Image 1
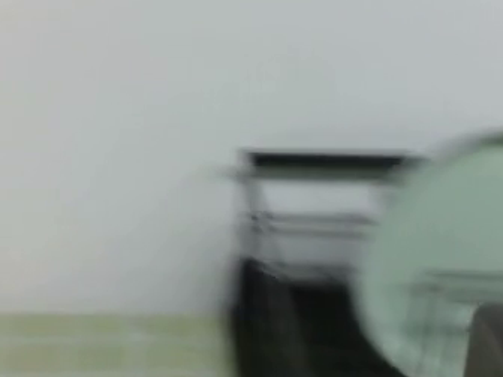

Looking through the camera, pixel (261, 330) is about 0.678 m away.
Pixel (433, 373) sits 0.648 m from the camera.
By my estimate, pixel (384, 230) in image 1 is 0.626 m from the camera.
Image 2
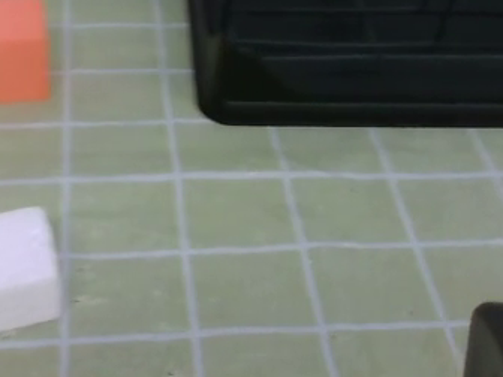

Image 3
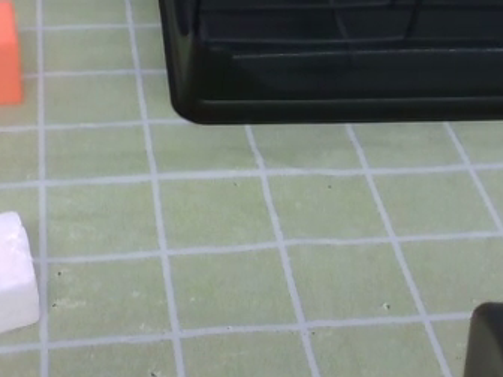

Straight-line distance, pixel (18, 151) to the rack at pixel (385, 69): 0.185 m.
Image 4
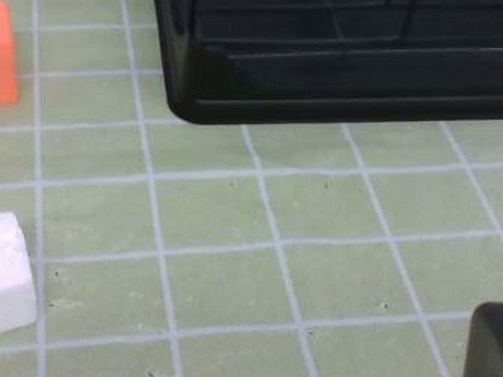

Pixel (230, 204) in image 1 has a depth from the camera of 0.710 m.
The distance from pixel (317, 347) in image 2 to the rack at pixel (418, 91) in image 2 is 0.158 m.
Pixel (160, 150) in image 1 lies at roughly 0.681 m from the camera.
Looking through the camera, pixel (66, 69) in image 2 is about 0.473 m away.
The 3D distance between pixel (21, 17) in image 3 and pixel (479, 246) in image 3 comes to 0.278 m.
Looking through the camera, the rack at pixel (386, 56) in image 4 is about 0.456 m away.
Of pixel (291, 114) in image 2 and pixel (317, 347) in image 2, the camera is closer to pixel (317, 347) in image 2.
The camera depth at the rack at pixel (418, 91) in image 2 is 0.458 m.
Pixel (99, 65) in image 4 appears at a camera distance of 0.480 m.
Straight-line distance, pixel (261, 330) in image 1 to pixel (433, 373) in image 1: 0.124 m.
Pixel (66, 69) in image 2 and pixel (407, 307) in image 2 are 0.217 m apart.
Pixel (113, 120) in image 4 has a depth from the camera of 0.448 m.
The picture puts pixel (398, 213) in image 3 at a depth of 0.421 m.
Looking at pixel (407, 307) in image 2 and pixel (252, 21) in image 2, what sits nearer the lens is pixel (407, 307) in image 2.
